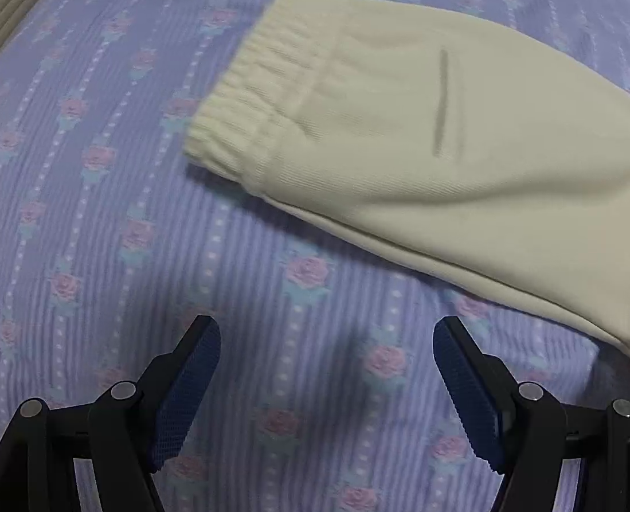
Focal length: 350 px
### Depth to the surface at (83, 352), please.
roughly 18.9 centimetres

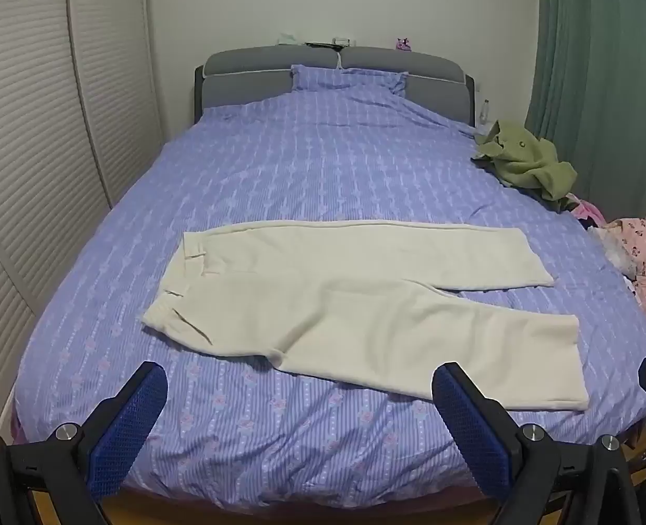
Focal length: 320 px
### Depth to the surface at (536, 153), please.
roughly 109.0 centimetres

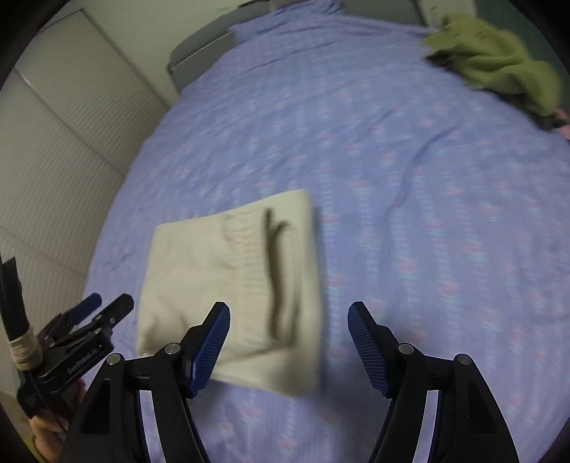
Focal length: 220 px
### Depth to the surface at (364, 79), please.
roughly 40.8 centimetres

